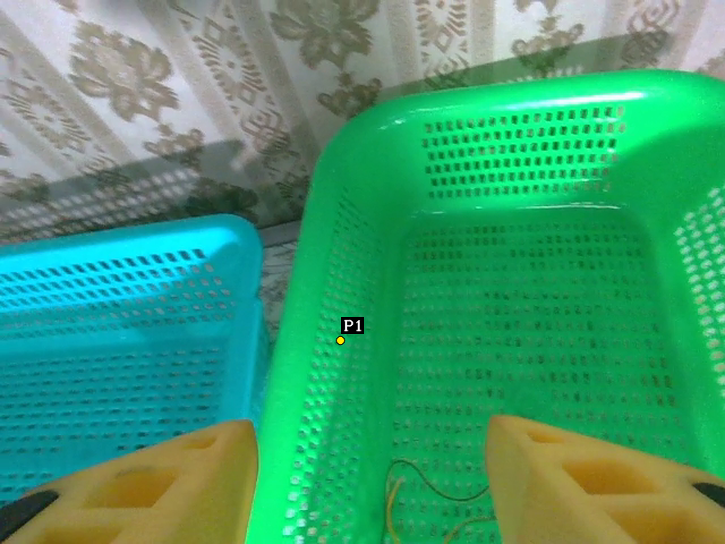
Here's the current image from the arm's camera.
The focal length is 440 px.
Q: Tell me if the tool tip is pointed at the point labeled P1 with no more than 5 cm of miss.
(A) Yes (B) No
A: (B) No
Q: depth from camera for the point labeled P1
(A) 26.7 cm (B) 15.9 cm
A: (A) 26.7 cm
